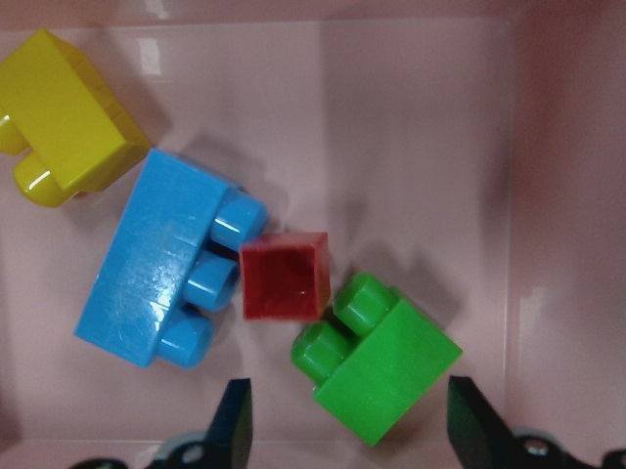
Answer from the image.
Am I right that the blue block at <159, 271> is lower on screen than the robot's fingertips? no
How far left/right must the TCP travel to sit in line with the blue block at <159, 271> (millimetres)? 82 mm left
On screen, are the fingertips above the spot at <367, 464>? yes
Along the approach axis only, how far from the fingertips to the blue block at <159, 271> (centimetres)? roughly 4.8 cm
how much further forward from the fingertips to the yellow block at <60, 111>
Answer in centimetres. roughly 5.4 cm
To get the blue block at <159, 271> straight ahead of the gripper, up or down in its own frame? up
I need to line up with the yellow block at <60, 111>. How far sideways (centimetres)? 12.6 cm left
